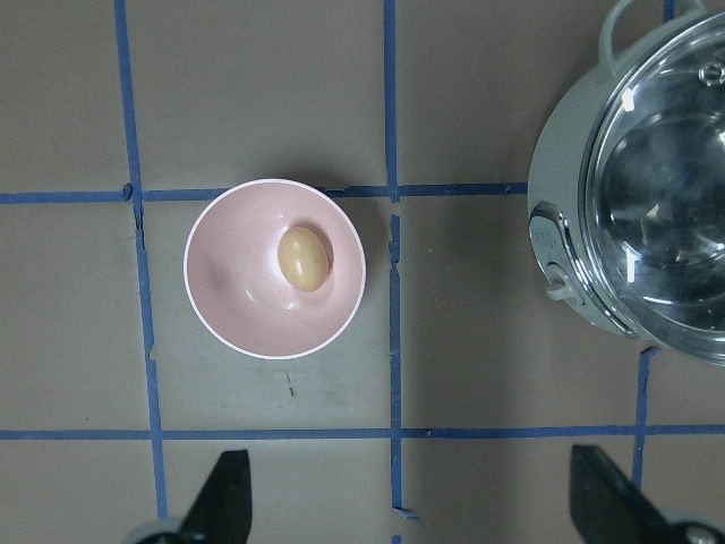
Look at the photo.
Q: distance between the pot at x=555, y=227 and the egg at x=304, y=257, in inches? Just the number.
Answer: 8.2
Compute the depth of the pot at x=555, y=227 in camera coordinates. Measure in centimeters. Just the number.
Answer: 38.5
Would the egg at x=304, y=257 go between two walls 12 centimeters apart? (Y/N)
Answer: Y
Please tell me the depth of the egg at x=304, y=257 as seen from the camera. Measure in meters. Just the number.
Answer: 0.459
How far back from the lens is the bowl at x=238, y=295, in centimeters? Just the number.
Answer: 48.4
